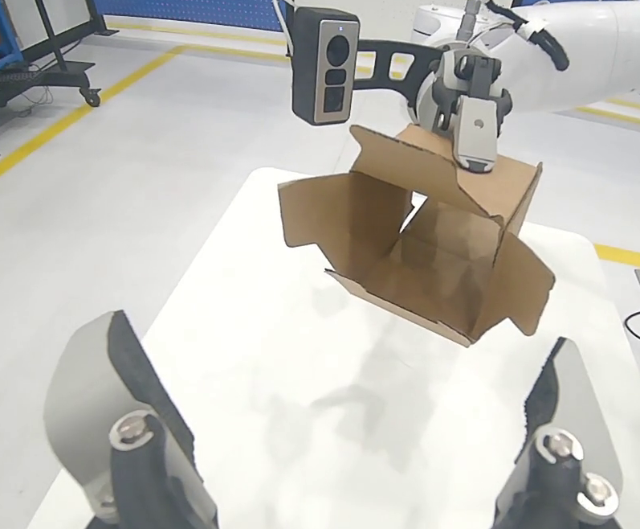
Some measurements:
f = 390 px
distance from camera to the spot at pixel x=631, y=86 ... 346 mm.
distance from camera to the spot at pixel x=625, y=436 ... 366 mm.
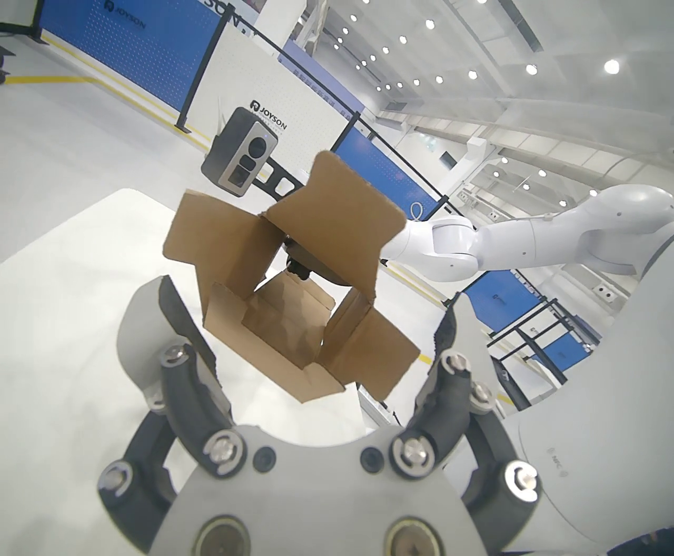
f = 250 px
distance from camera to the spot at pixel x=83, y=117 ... 1626 mm.
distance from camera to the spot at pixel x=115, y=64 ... 2180 mm.
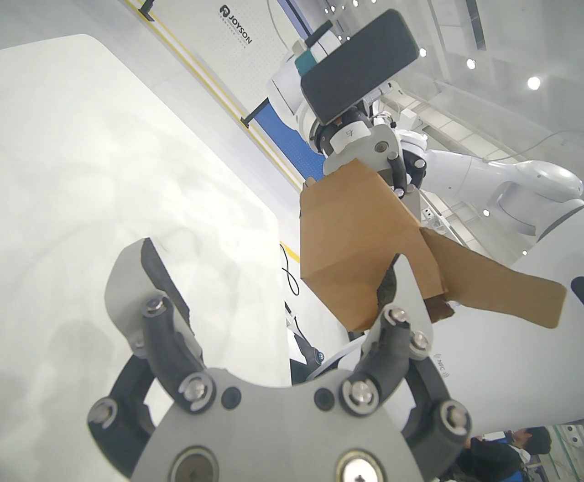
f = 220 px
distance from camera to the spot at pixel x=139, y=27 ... 1822 mm.
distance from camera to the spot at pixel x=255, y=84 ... 2514 mm.
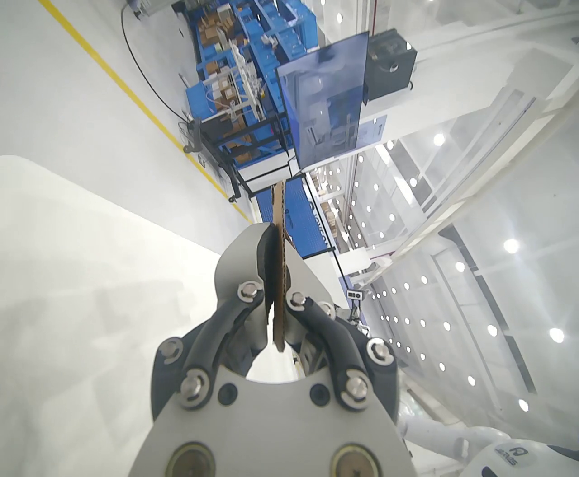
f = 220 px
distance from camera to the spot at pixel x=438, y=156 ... 4231 mm.
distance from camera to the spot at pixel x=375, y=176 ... 5712 mm.
